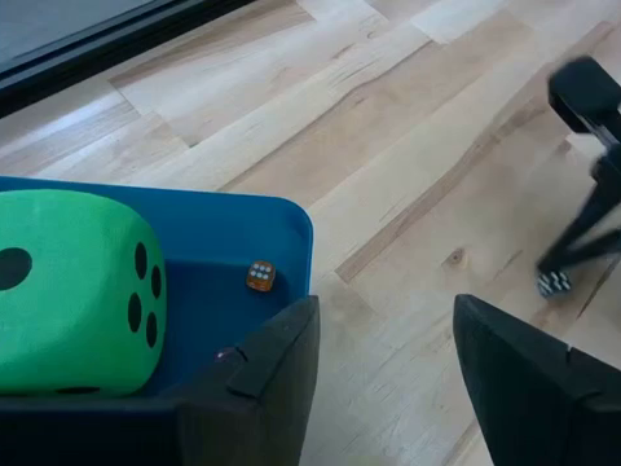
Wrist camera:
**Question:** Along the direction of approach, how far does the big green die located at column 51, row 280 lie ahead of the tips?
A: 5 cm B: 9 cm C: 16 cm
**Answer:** A

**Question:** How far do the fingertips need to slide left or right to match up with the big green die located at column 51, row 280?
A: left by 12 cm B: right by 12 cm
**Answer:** A

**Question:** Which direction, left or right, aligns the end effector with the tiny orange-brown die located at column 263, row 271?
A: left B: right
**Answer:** A

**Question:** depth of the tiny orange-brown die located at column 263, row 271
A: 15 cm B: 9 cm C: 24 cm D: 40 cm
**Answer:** C

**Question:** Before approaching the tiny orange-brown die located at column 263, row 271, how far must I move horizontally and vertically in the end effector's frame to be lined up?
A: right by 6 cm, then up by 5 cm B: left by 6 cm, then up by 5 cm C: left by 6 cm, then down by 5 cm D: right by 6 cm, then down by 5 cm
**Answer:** C

